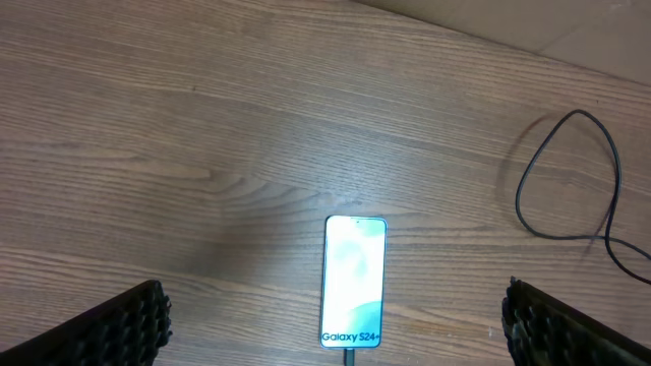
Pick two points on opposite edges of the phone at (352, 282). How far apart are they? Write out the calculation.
True span ≈ 7.3 cm
Edges: (324, 281), (383, 284)
Span in pixels = √((383 - 324)² + (284 - 281)²) = 59 px
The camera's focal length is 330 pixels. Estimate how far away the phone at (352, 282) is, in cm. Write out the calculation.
Depth = focal length · true span / span in pixels = 330 · 7.3 / 59 = 40.8 cm
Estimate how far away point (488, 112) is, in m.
0.45
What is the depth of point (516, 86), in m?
0.46
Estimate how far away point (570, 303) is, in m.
0.46
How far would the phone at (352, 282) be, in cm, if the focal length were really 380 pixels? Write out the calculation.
Depth = focal length · true span / span in pixels = 380 · 7.3 / 59 = 47.0 cm
